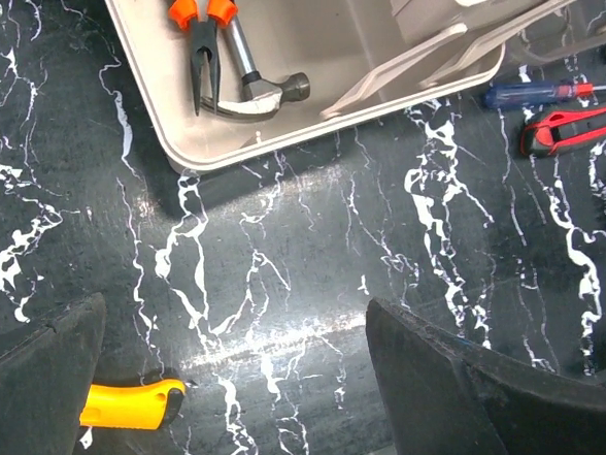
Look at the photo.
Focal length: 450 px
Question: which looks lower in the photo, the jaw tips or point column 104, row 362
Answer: point column 104, row 362

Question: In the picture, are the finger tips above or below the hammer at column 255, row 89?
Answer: below

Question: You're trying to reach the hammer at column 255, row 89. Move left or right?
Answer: right

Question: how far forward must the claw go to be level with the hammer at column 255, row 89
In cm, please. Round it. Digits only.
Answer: 22

